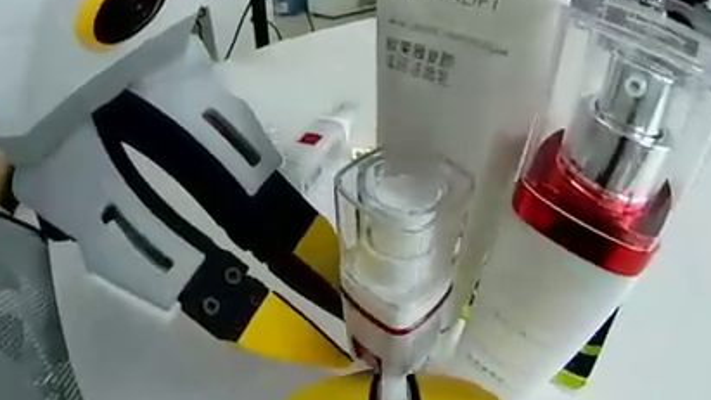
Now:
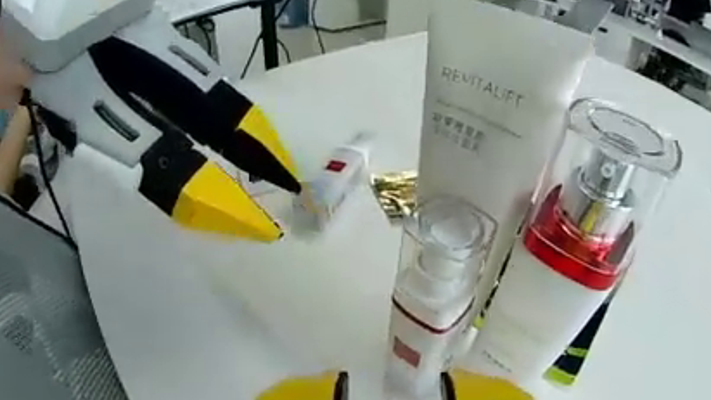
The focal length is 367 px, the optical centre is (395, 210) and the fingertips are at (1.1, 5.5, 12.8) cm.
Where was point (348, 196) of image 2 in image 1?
[325, 171]
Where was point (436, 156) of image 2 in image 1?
[393, 96]
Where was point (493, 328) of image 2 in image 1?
[480, 326]
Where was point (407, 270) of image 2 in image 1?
[353, 250]
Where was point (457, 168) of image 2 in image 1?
[420, 109]
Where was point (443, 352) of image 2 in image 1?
[411, 358]
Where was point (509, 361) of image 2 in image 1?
[499, 366]
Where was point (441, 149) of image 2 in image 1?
[399, 86]
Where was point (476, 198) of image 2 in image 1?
[446, 146]
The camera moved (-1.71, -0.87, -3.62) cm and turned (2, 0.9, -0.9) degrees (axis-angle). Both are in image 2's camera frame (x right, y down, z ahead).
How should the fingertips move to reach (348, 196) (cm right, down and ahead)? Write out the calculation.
Same point in image 1: (325, 171)
Lens distortion: small
With the camera's turn undone = (325, 171) rotated by (-2, -0.9, 0.9) degrees = (320, 183)
Shift in x = 320 - 348 = -28 px
Pixels from centre = 320 - 395 = -75 px
Depth = (focal length * move right - pixels from centre * move ahead) / shift = (367 * (-1.71) - (-75) * (-3.62)) / (-28) = (-627.57 - 271.5) / (-28) = -899.07 / (-28) = 32.1 cm
Right of the camera = (x - centre x) * depth / focal length = (348 - 395) * 32.1 / 367 = -4.1 cm
Down from the camera = (y - centre y) * depth / focal length = (196 - 210) * 32.1 / 367 = -1.2 cm
Offset = (right, down, depth) - fingertips = (-4.1, -1.2, 32.1) - (1.1, 5.5, 12.8) = (-5.2, -6.7, 19.3) cm
Between the fingers? no
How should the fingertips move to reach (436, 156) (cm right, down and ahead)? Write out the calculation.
Same point in image 1: (393, 96)
Lens distortion: small
With the camera's turn undone = (393, 96) rotated by (-2, -0.9, 0.9) degrees = (389, 110)
Shift in x = 389 - 436 = -47 px
Pixels from centre = 389 - 395 = -6 px
Depth = (focal length * move right - pixels from centre * move ahead) / shift = (367 * (-1.71) - (-6) * (-3.62)) / (-47) = (-627.57 - 21.72) / (-47) = -649.29 / (-47) = 13.8 cm
Right of the camera = (x - centre x) * depth / focal length = (436 - 395) * 13.8 / 367 = 1.5 cm
Down from the camera = (y - centre y) * depth / focal length = (156 - 210) * 13.8 / 367 = -2.0 cm
Offset = (right, down, depth) - fingertips = (1.5, -2.0, 13.8) - (1.1, 5.5, 12.8) = (0.4, -7.5, 1.0) cm
Between the fingers? no
